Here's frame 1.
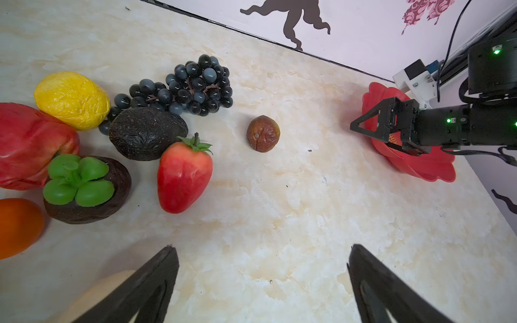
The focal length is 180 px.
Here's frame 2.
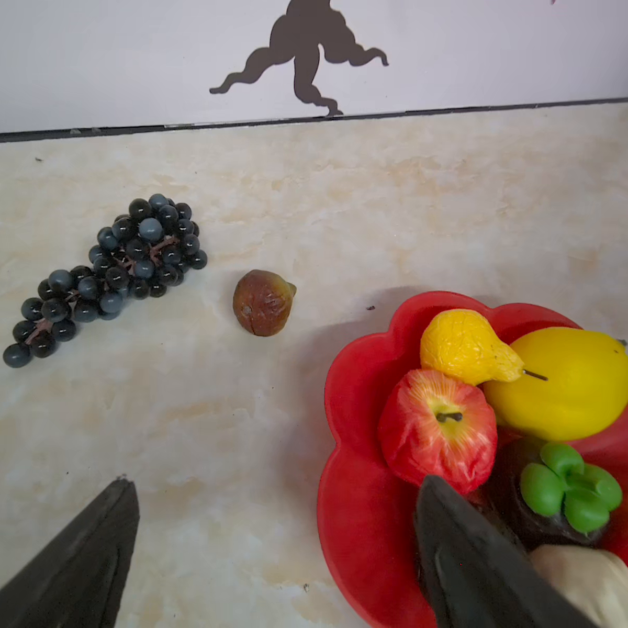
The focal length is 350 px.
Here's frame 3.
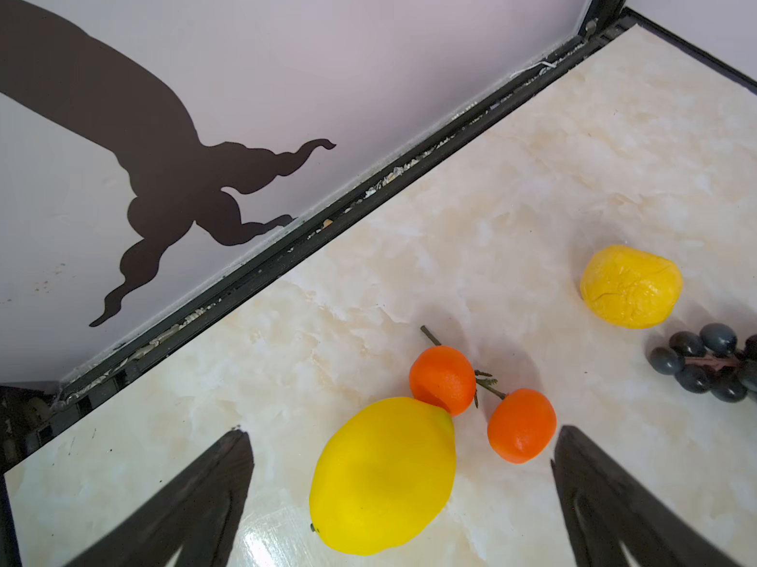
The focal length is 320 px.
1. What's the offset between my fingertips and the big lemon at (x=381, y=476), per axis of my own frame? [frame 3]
left: 0.008 m, down: 0.077 m, forward: 0.040 m
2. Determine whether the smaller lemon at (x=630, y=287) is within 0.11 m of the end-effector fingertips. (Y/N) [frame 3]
N
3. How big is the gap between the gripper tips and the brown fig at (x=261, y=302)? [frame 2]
0.188 m
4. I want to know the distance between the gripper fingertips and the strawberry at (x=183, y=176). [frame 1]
0.133 m
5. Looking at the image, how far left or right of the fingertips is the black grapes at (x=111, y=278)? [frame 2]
left: 0.126 m
